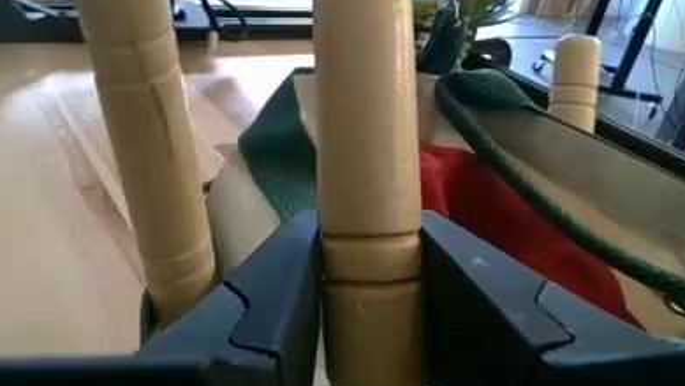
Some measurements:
<question>Tell me the gap between the fingertips and the red glove at pixel column 502, row 212.</question>
<answer>3.7 inches</answer>
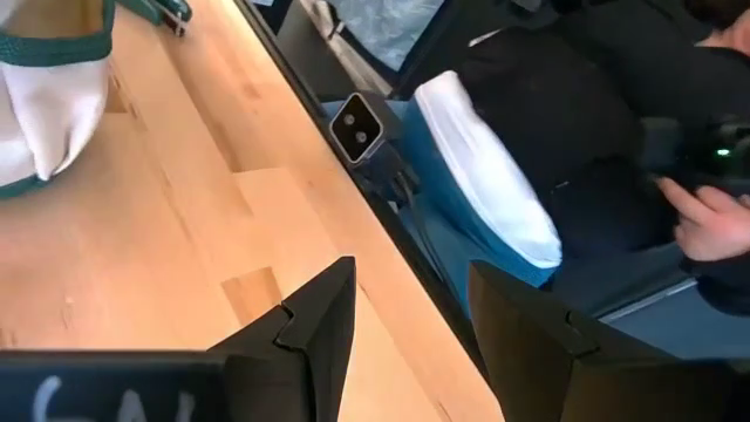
<question>Tell me the gap between the fingertips and the bag at pixel column 56, row 103.</question>
<answer>5.7 inches</answer>
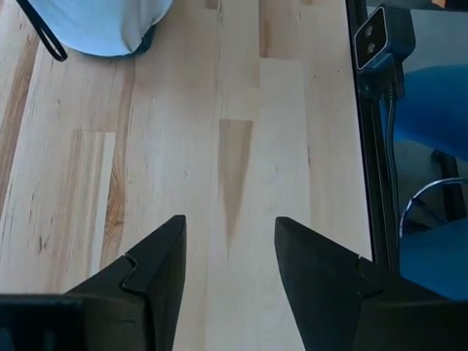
<question>Tell me the gap between the fingertips and the bag at pixel column 103, row 21.</question>
<answer>8.6 inches</answer>
